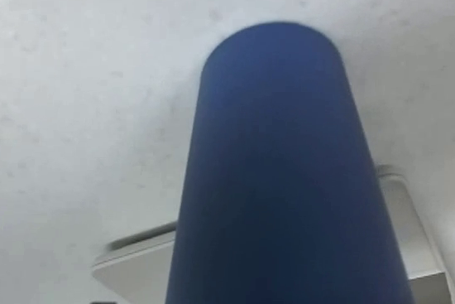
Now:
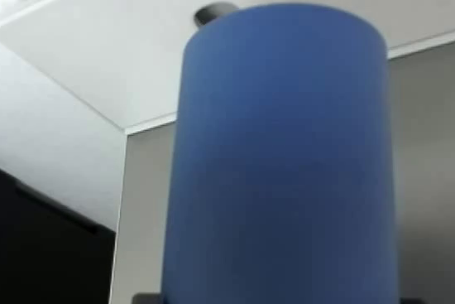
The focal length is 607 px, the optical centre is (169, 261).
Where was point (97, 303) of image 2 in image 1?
out of view
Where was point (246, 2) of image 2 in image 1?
hidden
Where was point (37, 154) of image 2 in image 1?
out of view
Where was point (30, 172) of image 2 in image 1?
out of view
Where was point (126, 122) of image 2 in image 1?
out of view
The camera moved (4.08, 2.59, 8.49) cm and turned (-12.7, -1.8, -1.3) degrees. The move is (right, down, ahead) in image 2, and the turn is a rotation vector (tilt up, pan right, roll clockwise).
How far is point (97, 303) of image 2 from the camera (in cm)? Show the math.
Same point in image 1: out of view, so can't triangulate
Depth by eye: about 50.3 cm
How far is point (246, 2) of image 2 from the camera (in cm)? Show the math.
Same point in image 1: hidden, so can't triangulate
Depth by eye: about 23.6 cm
